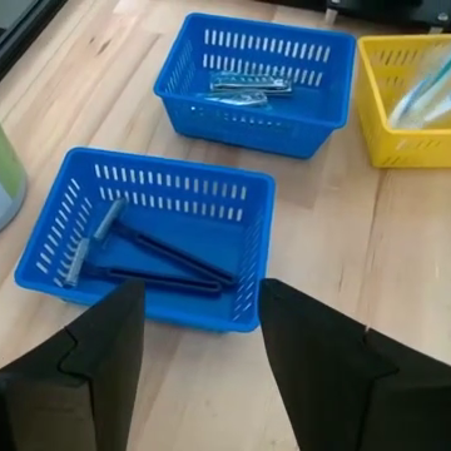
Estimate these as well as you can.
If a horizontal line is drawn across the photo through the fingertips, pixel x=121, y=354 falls below it.
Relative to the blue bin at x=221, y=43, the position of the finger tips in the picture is lower.
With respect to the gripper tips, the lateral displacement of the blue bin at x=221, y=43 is 4 cm right.
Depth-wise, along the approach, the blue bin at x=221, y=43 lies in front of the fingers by 33 cm.
